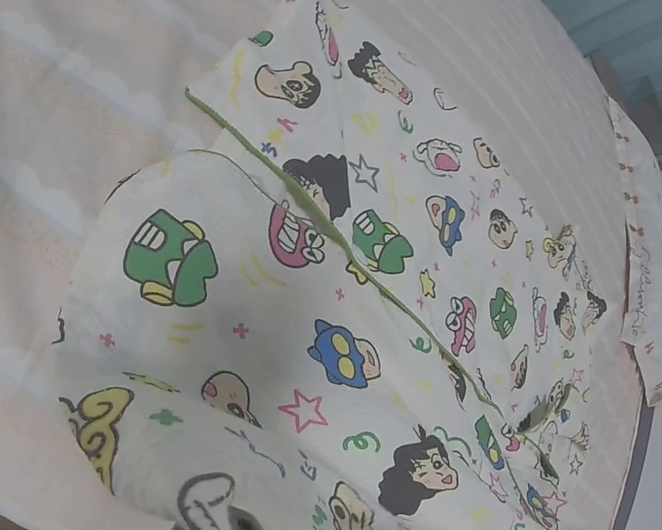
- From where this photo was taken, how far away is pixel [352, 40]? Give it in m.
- Maybe 0.286 m.
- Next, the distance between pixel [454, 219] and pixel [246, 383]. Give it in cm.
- About 22.8 cm, straight-line.
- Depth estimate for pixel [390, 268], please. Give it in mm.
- 247 mm.
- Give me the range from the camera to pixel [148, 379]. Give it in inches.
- Looks like 5.3 in.
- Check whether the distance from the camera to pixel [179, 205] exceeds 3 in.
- Yes
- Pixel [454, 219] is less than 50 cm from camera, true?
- Yes
